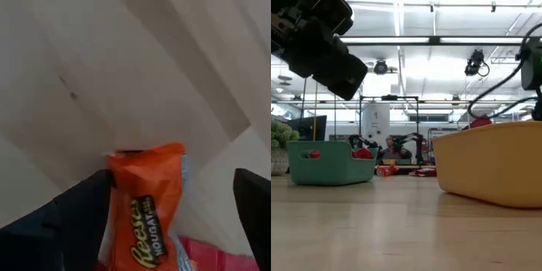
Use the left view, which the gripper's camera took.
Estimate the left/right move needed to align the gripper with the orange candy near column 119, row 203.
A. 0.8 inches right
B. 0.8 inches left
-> B
